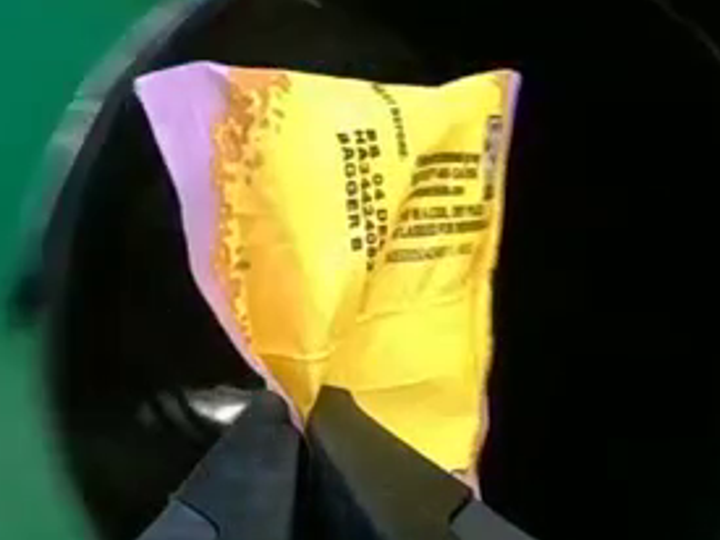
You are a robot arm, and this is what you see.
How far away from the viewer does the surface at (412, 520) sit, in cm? 7.2 centimetres
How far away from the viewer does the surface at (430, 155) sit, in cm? 10.9 centimetres
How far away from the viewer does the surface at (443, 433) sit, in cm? 11.4 centimetres
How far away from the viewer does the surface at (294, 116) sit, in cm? 10.0 centimetres
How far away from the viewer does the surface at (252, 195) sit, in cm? 9.9 centimetres
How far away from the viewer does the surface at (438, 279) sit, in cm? 11.2 centimetres
